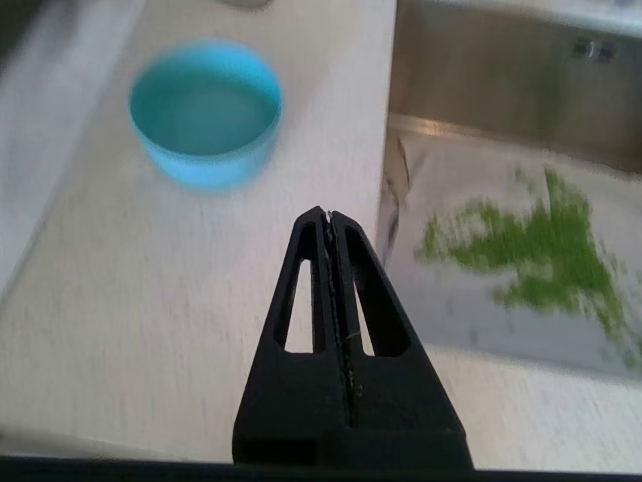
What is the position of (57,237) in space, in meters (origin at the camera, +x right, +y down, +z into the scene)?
(-0.196, -0.003, 0.303)

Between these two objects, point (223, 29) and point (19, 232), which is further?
point (223, 29)

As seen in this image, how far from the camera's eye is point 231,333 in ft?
0.998

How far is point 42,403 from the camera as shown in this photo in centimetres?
26.7

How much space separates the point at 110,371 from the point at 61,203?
13.2 cm

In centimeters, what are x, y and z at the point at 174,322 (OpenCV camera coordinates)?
(-10.5, 5.8, 30.2)

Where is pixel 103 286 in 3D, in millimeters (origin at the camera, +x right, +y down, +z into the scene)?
(-159, 33, 301)

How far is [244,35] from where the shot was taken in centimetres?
40.9

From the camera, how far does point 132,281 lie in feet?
1.004

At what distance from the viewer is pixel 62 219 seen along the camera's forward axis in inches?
12.08

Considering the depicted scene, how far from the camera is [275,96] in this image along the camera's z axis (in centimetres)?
34.5

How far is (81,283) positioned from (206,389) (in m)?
0.119

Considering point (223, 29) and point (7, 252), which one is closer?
point (7, 252)

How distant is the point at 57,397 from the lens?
27.0cm

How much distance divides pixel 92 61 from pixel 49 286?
0.210 meters

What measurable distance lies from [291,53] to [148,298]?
0.261 meters

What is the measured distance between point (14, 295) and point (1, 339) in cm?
3.0

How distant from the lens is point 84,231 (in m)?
0.308

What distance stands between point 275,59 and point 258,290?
0.729ft

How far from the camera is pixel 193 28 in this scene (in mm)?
405
